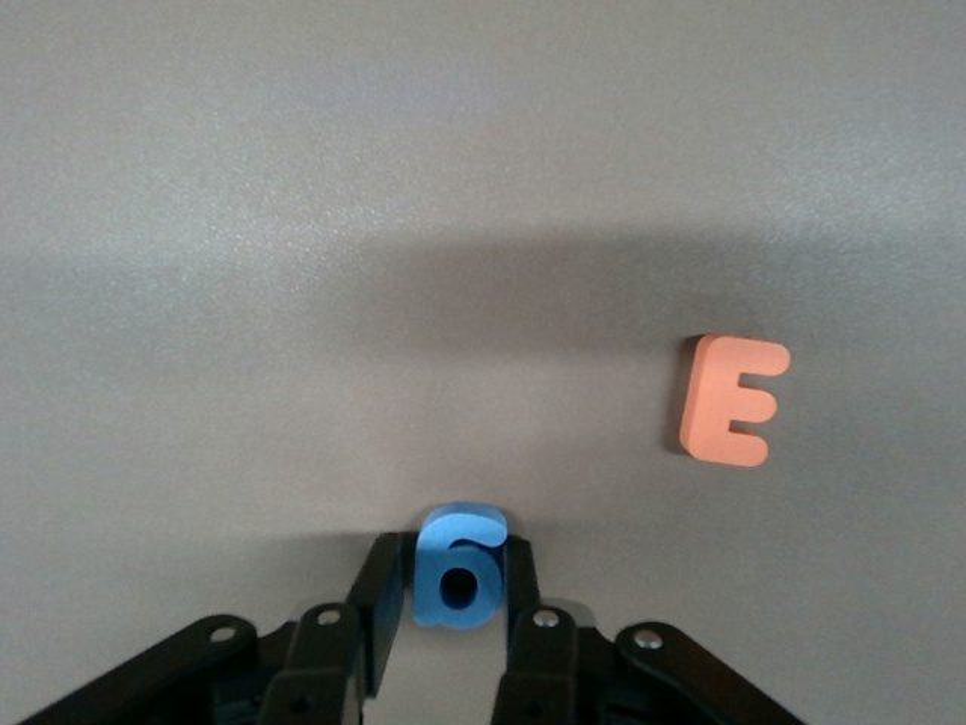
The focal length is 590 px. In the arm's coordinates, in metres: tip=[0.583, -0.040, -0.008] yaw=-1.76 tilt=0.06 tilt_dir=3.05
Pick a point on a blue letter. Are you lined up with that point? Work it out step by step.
Blue letter: pixel (458, 562)
Going straight down, the gripper lands at: (450, 590)
Error right in the image ≈ 0.003 m
Error up in the image ≈ 0.014 m
Image right, in the arm's axes = (cos(yaw), sin(yaw)) = (cos(-1.76), sin(-1.76)) = (-0.188, -0.982)
Image up, in the arm's axes = (-sin(yaw), cos(yaw)) = (0.982, -0.188)
Move = error right × image right + error up × image up = 0.003 × (-0.188, -0.982) + 0.014 × (0.982, -0.188) = (0.013, -0.006) m
New position = tip + move = (0.583, -0.040) + (0.013, -0.006) = (0.596, -0.046) m
Distance to move = √(0.013² + (-0.006)²) = 0.014 m
Lined up (within 0.02 m)? 0.014 < 0.02, so yes
